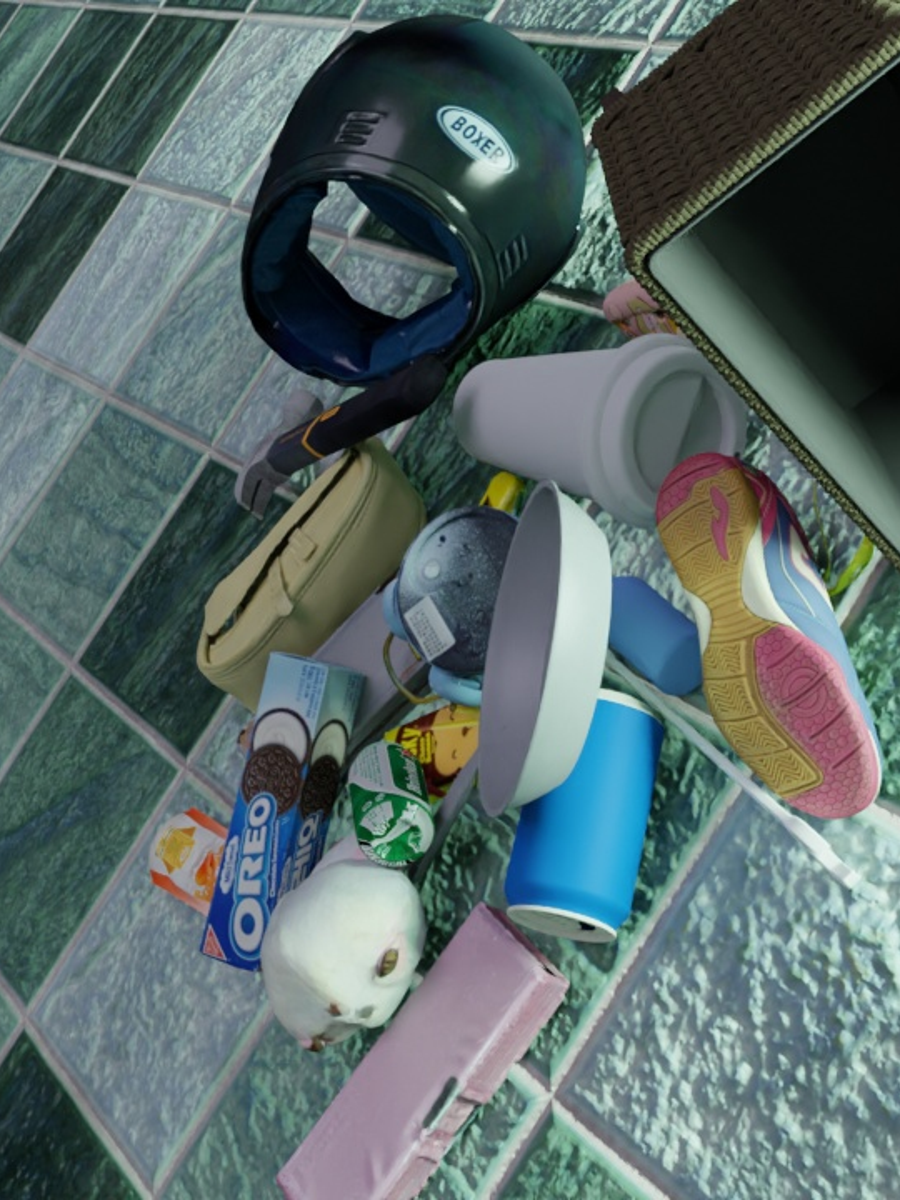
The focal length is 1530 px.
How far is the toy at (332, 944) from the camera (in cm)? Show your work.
Opposite edges: (411, 881), (277, 1019)
Real span ~ 13.2 cm
Span in pixels = sqrt((411 - 277)**2 + (1019 - 881)**2) = 192 px
Distance from the camera = focal length * real span / span in pixels = 1530 * 13.2 / 192 = 105.2 cm
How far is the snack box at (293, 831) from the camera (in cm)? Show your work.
Opposite edges: (317, 661), (246, 971)
Real span ~ 23.1 cm
Span in pixels = sqrt((317 - 246)**2 + (971 - 661)**2) = 318 px
Distance from the camera = focal length * real span / span in pixels = 1530 * 23.1 / 318 = 111.1 cm
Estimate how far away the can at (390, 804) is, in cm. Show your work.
Opposite edges: (378, 740), (403, 868)
Real span ~ 8.8 cm
Span in pixels = sqrt((403 - 378)**2 + (868 - 740)**2) = 130 px
Distance from the camera = focal length * real span / span in pixels = 1530 * 8.8 / 130 = 103.6 cm
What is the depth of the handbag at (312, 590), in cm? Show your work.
Opposite edges: (203, 676), (404, 474)
Real span ~ 23.4 cm
Span in pixels = sqrt((404 - 203)**2 + (676 - 474)**2) = 285 px
Distance from the camera = focal length * real span / span in pixels = 1530 * 23.4 / 285 = 125.6 cm
